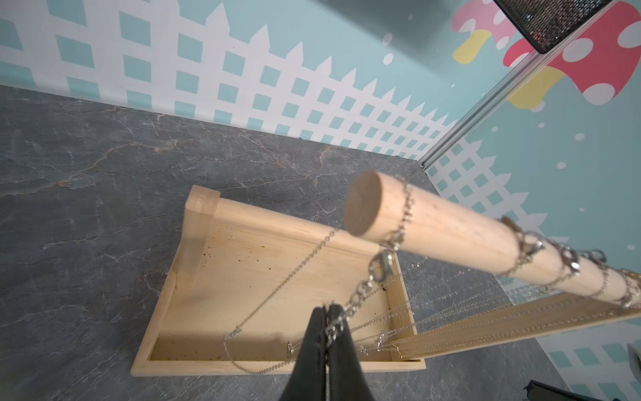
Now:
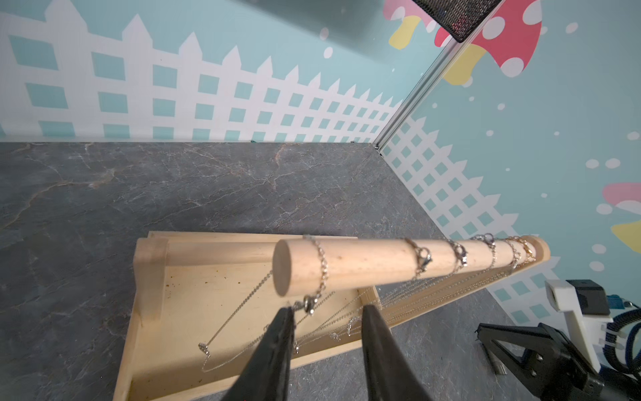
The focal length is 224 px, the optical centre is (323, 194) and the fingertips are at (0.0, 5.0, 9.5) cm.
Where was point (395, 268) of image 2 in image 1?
[495, 246]
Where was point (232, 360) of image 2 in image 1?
[254, 346]
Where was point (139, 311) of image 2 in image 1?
[176, 270]
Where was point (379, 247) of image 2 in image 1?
[474, 214]
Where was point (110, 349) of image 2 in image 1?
[145, 302]
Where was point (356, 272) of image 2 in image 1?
[452, 232]
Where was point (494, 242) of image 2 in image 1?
[605, 264]
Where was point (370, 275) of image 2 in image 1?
[466, 243]
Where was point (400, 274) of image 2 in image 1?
[497, 256]
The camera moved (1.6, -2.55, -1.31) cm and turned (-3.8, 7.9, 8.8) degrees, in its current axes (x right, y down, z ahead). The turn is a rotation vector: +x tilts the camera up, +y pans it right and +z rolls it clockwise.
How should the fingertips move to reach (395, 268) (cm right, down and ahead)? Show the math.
Same point in image 1: (495, 246)
Lens distortion: small
With the camera's turn undone = (495, 246) rotated by (3.8, -7.9, -8.8) degrees = (453, 205)
Parallax in y = 205 - 268 = -63 px
Pixels from centre = 205 - 194 = 11 px
Depth = (focal length × move down - pixels from centre × move ahead) / parallax = (224 × (-2.55) - 11 × (-1.31)) / (-63) = (-571.2 - (-14.41)) / (-63) = -556.79 / (-63) = 8.8 cm
Right of the camera ≈ 2.9 cm
Down from the camera ≈ 2.7 cm
Offset = (right, down, depth) - fingertips = (2.9, 2.7, 8.8) - (0.0, 5.0, 9.5) = (2.9, -2.3, -0.7) cm
Would closing now pinch that exact spot? no
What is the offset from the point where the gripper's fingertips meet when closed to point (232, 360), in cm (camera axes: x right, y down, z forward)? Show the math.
Same point in image 1: (254, 346)
Lens distortion: small, but non-square pixels can throw off triangulation
Estimated depth ≈ 24.2 cm
Right of the camera ≈ -9.8 cm
Down from the camera ≈ 16.8 cm
Offset = (right, down, depth) - fingertips = (-9.8, 16.8, 24.2) - (0.0, 5.0, 9.5) = (-9.8, 11.8, 14.7) cm
Would closing now pinch that exact spot? no
